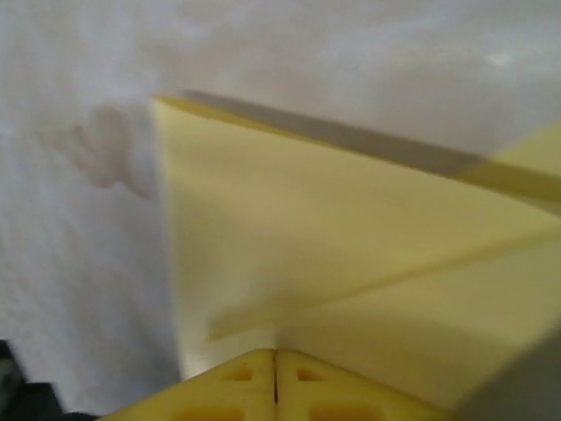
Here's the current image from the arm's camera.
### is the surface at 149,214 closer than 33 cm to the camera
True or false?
true

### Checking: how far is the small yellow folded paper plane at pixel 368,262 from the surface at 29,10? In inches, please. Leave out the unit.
5.8

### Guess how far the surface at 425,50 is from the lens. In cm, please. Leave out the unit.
6.6

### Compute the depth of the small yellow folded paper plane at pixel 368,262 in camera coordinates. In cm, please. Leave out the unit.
7.5

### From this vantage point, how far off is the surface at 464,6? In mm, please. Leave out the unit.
61

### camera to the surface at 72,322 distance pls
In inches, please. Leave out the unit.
8.6

